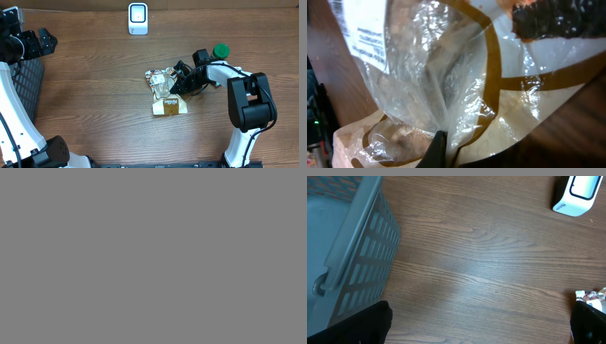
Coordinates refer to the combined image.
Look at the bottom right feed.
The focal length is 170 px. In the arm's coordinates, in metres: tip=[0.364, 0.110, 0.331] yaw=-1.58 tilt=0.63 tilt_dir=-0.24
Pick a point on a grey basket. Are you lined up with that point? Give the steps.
Grey basket: at (353, 246)
Spot straight below the gripper: (450, 285)
Gap right in the image ≈ -0.105 m
Gap up in the image ≈ 0.048 m
Image right, in the arm's axes = (cos(yaw), sin(yaw)) = (cos(-1.58), sin(-1.58)) = (-0.009, -1.000)
Image up, in the arm's axes = (-sin(yaw), cos(yaw)) = (1.000, -0.009)
Move = gap right * image right + gap up * image up = -0.105 * (-0.009, -1.000) + 0.048 * (1.000, -0.009) = (0.049, 0.105) m
Goal = tip + move = (0.364, 0.110) + (0.049, 0.105) = (0.413, 0.215) m
Distance to move = sqrt(0.049^2 + 0.105^2) = 0.116 m
Lined up (within 0.02 m)? 0.116 >= 0.02, so no
